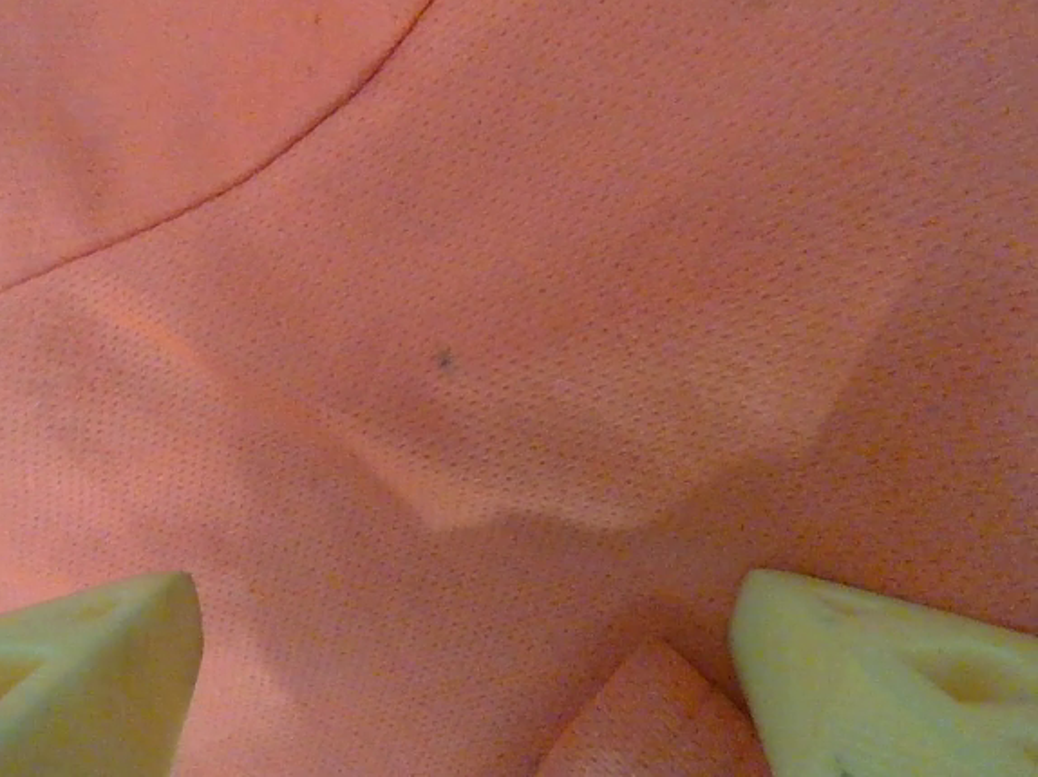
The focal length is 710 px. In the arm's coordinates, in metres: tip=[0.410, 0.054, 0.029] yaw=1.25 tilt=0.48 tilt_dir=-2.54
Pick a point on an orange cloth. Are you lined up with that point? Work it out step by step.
Orange cloth: pixel (465, 284)
Going straight down, the gripper lands at: (476, 593)
Error right in the picture ~ -0.002 m
Error up in the picture ~ 0.041 m
Picture right, in the arm's axes = (cos(yaw), sin(yaw)) = (cos(1.25), sin(1.25)) = (0.315, 0.949)
Picture up, in the arm's axes = (-sin(yaw), cos(yaw)) = (-0.949, 0.315)
Move = error right * picture right + error up * picture up = -0.002 * (0.315, 0.949) + 0.041 * (-0.949, 0.315) = (-0.040, 0.011) m
New position = tip + move = (0.410, 0.054) + (-0.040, 0.011) = (0.370, 0.065) m
Length of the move = sqrt((-0.040)**2 + 0.011**2) = 0.041 m
Lined up (within 0.02 m)? 0.041 >= 0.02, so no
